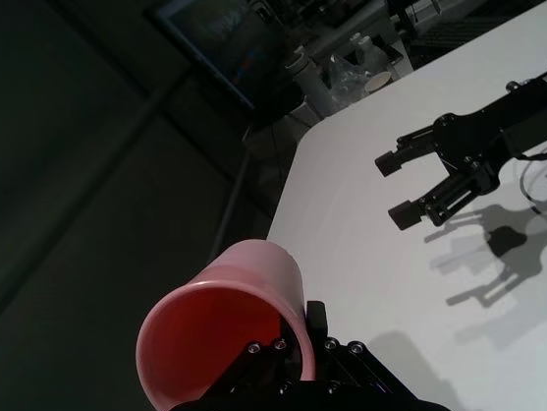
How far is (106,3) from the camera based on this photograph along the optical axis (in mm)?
1310

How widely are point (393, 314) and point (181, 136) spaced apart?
113.4cm

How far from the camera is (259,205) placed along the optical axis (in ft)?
4.924

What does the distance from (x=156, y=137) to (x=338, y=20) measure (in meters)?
0.834

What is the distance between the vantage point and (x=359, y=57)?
1.069 metres

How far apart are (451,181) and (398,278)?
15.7cm

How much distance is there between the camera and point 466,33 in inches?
40.44

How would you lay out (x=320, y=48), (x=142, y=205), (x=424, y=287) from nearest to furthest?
(x=424, y=287) → (x=142, y=205) → (x=320, y=48)

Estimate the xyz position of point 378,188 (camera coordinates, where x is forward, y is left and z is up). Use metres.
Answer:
(0.524, -0.144, 0.023)

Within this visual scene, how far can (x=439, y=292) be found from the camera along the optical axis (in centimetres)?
35.1

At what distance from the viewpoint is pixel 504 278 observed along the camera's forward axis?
319 mm

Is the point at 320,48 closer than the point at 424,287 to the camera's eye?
No

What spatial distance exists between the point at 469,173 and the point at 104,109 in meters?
1.093

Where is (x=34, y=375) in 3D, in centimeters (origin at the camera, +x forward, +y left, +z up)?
(71.2, 43.9, -31.2)

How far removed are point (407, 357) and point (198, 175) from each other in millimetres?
1104

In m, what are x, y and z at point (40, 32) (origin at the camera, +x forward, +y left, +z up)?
(1.045, 0.631, 0.467)

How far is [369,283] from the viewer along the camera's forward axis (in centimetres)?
41.6

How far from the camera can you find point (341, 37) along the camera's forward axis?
52.60 inches

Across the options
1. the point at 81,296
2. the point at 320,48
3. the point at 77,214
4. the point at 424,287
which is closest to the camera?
the point at 424,287

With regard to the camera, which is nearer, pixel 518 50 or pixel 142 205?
pixel 518 50

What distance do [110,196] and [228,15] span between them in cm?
68.6

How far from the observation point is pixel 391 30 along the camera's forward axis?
1310 mm
